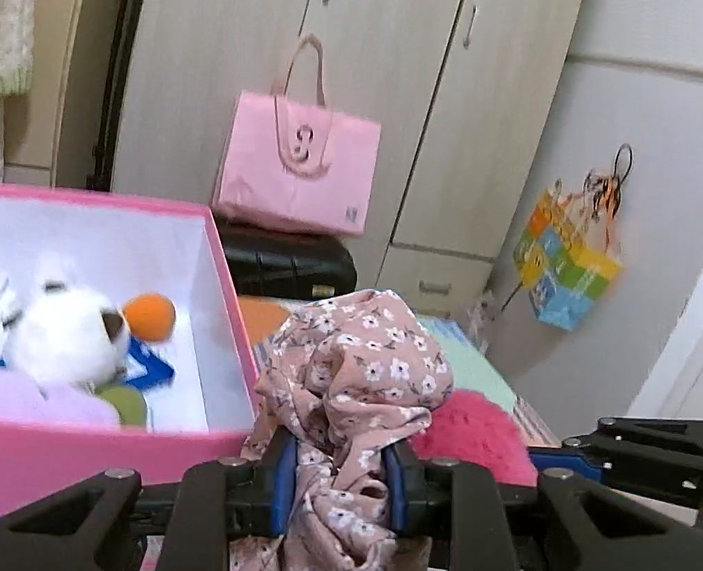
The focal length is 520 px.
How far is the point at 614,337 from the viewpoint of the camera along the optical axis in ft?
3.179

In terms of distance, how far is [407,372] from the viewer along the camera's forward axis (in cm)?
13.8

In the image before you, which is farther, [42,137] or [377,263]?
[377,263]

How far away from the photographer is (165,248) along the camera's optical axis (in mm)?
433

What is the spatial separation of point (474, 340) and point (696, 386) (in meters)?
0.626

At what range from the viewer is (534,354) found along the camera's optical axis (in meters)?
1.230

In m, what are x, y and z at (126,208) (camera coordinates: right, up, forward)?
(-0.189, 0.067, 0.407)

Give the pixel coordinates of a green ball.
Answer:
[127, 403]

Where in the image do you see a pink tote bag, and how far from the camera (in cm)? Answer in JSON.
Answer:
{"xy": [297, 173], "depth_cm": 104.1}

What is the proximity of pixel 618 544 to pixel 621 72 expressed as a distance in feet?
4.215

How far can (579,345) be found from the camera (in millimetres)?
1071

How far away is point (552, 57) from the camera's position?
1.195 meters

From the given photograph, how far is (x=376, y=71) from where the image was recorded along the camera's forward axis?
110.6 cm

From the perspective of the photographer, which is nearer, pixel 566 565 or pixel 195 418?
pixel 566 565

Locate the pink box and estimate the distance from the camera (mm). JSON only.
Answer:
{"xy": [1, 452], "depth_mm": 163}

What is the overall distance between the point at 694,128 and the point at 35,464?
110.1 centimetres

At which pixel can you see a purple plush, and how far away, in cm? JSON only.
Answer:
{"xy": [22, 393], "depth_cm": 23.6}

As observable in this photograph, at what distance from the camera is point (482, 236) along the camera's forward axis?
139.5cm

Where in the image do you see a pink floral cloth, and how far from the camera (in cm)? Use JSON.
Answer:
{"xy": [364, 368], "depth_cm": 13.4}

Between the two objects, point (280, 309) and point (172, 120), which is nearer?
point (280, 309)

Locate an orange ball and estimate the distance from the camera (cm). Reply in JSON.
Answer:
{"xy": [151, 316], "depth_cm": 40.2}

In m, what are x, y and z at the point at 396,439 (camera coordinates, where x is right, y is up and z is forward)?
(0.011, -0.038, 0.124)

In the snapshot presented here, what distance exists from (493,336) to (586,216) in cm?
49.1
